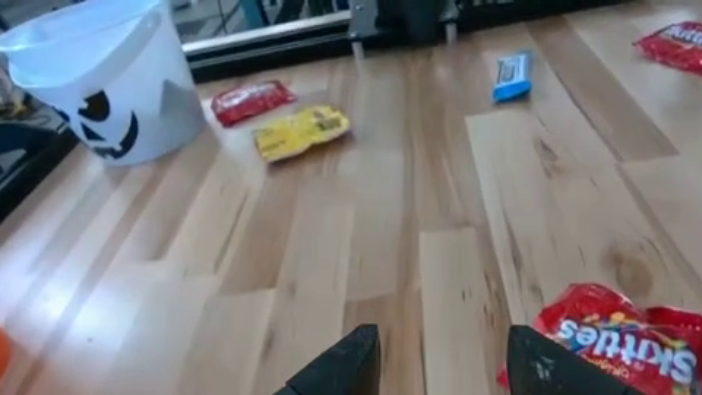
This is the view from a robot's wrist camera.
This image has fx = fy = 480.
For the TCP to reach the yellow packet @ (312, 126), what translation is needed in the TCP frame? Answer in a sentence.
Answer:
The fingertips need to go 9.4 centimeters left, 3.0 centimeters up and 33.9 centimeters forward.
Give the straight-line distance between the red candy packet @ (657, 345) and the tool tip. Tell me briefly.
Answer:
Approximately 12.8 centimeters.
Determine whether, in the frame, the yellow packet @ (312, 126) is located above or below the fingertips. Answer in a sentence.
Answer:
In the frame, the yellow packet @ (312, 126) is above the fingertips.
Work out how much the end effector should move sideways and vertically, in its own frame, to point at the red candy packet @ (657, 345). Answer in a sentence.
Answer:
Aligning the claw with the red candy packet @ (657, 345) in the gripper frame takes 9.4 centimeters right and 4.2 centimeters down.
